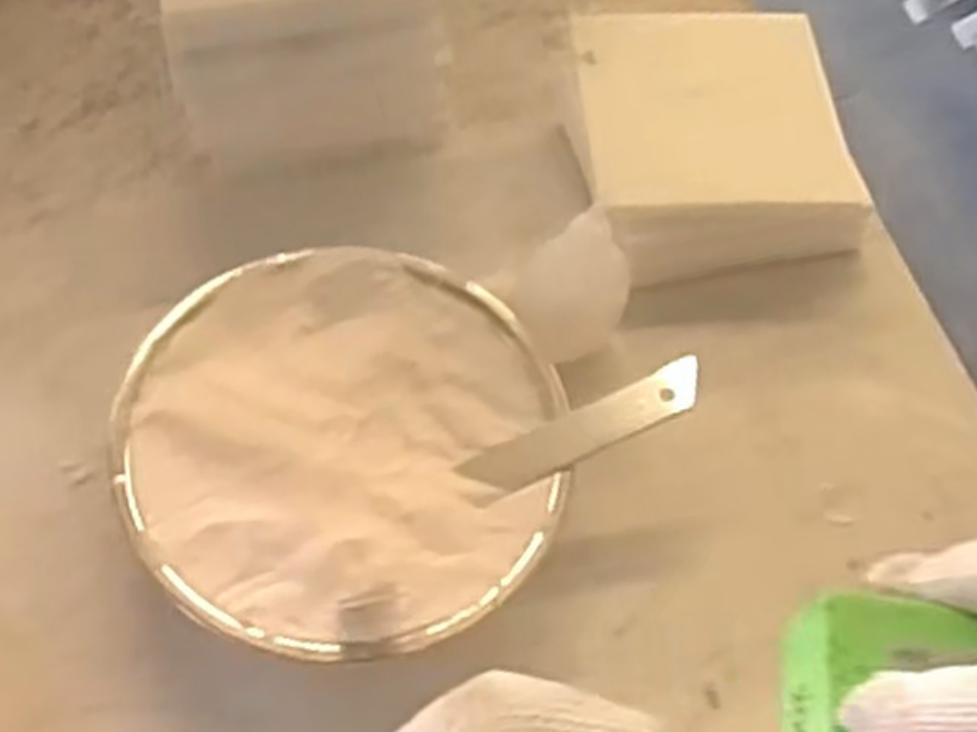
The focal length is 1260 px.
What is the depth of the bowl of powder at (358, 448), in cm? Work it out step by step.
Edges: (111, 477), (572, 477)
True size ≈ 15.9 cm
Apparent size = 572 - 111 = 461 px
Distance = focal length * true size / apparent size = 1260 * 15.9 / 461 = 43.5 cm
